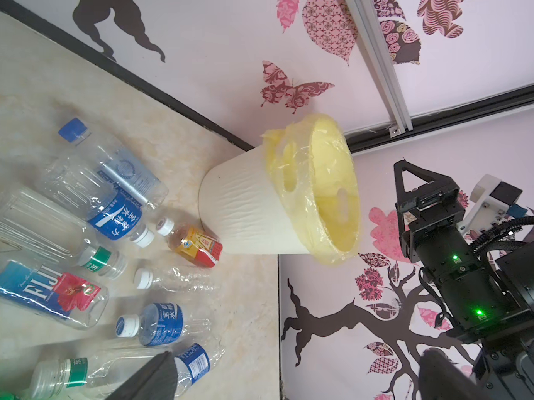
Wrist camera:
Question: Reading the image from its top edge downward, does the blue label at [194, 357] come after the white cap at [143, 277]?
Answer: yes

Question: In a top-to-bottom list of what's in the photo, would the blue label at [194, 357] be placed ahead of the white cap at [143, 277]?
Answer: no

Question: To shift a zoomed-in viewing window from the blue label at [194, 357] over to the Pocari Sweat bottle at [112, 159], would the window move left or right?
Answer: left

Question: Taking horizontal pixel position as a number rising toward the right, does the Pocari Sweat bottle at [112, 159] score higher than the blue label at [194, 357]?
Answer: no

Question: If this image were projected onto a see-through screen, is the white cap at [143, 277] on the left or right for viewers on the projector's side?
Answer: left

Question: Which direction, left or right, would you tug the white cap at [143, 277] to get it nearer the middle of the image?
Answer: right

